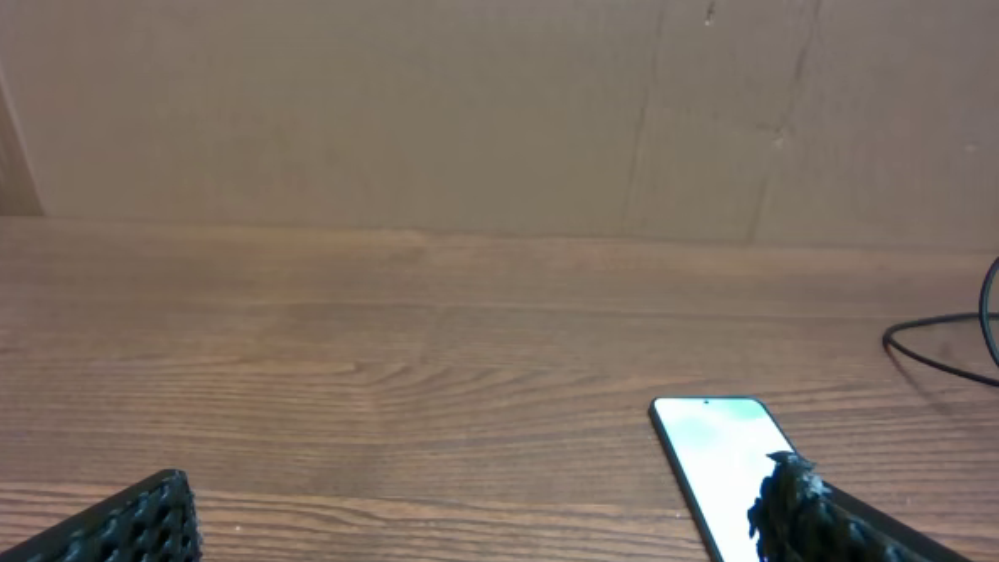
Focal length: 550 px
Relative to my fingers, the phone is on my right.
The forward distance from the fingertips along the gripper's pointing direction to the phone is 20.0 cm.
